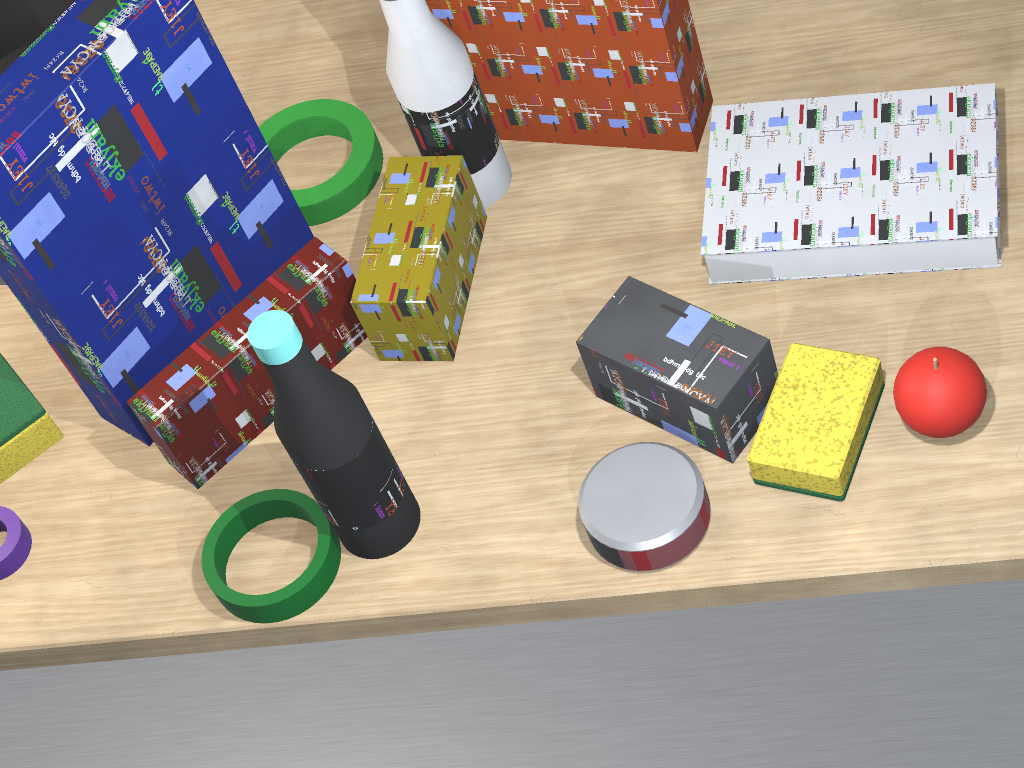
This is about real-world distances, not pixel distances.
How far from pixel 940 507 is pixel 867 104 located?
0.329 metres

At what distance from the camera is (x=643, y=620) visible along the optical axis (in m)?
2.300

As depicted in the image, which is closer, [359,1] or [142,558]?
[142,558]

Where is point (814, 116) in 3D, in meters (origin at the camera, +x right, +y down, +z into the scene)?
(0.221, -0.196, 1.574)

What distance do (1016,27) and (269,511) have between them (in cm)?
66.6

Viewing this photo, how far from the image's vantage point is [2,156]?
4.487 ft

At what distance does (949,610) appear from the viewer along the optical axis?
2.219 m

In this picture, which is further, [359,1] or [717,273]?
[359,1]

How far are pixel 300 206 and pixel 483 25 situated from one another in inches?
8.27

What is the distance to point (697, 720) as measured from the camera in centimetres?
221.7

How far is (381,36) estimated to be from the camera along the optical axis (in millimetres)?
1787

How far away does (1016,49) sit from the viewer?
63.40 inches

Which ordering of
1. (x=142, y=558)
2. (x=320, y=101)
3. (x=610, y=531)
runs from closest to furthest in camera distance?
(x=610, y=531)
(x=142, y=558)
(x=320, y=101)

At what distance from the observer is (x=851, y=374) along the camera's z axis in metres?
1.441

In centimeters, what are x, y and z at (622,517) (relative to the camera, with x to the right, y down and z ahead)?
(7.3, 8.8, 141.8)

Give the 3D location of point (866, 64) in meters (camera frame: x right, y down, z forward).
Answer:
(0.270, -0.243, 1.638)

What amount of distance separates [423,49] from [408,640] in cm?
98.2

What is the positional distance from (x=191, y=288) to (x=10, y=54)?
0.441 meters

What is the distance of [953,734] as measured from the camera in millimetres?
2140

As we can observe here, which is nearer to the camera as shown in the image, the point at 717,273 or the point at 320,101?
the point at 717,273

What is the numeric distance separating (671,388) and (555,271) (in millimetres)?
203

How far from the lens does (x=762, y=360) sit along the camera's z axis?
1.435 meters

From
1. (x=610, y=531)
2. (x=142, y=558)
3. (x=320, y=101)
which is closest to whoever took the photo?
(x=610, y=531)
